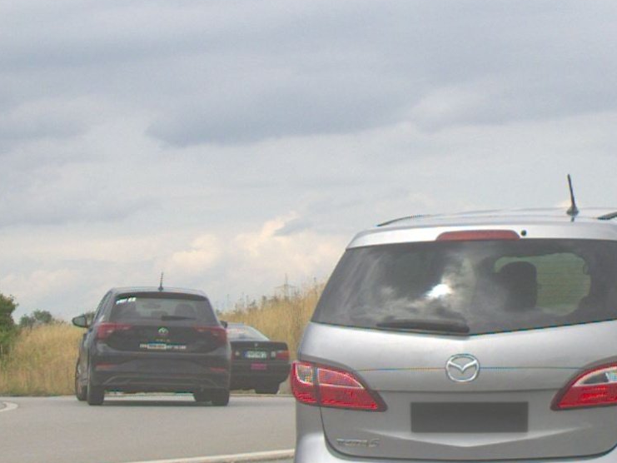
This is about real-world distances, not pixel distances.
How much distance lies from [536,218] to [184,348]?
857 inches

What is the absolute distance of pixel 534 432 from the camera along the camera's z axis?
11.4 meters

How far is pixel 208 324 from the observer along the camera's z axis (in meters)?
33.3

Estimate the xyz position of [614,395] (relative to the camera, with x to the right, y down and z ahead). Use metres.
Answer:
(1.20, 0.64, 11.19)

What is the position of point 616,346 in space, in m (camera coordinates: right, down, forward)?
(1.21, 0.45, 11.26)

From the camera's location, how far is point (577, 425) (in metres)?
11.3

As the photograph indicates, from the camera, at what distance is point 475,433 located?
11.5 meters

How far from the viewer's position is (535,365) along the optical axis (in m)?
11.3

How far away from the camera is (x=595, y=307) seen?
1140 centimetres

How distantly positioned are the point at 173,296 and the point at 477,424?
22.1m

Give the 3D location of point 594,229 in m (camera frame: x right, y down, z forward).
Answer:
(1.15, -0.01, 11.51)

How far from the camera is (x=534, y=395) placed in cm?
1128

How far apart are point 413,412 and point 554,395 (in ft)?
1.84

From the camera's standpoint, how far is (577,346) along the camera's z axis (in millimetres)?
11241

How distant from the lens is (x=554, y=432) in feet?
37.1
